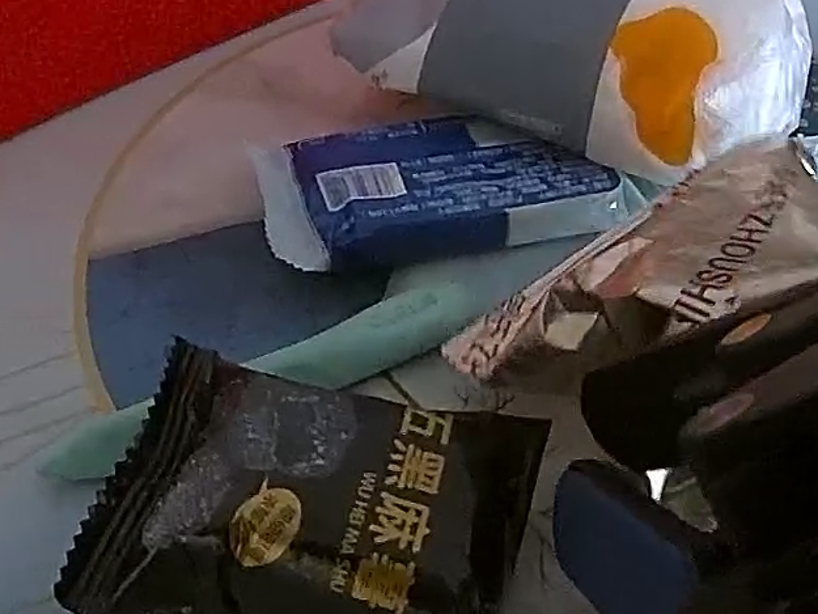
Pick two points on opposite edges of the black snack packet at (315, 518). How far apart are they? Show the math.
Real span ≈ 6.3 cm
Opposite edges: (116, 469), (512, 568)
Span in the image = √((512 − 116)² + (568 − 469)²) = 408 px
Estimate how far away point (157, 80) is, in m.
0.293
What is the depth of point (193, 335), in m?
0.210
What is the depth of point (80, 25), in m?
0.270
